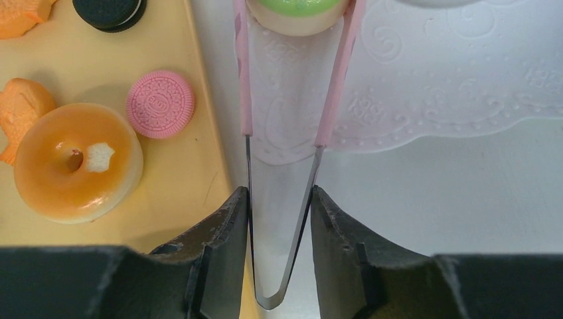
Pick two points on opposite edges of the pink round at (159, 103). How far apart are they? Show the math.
Physical size ≈ 4.5 cm
Edge pixels: (145, 74), (175, 134)
Size in the image = √((175 - 145)² + (134 - 74)²) = 67 px
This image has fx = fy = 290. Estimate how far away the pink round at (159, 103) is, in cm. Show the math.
Depth = focal length × physical size / size in the image = 290 × 4.5 / 67 = 19.5 cm
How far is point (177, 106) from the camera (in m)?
0.179
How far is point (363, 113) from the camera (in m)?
0.175
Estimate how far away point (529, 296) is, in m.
0.031
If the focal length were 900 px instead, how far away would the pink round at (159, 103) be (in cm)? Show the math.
Depth = focal length × physical size / size in the image = 900 × 4.5 / 67 = 60.4 cm
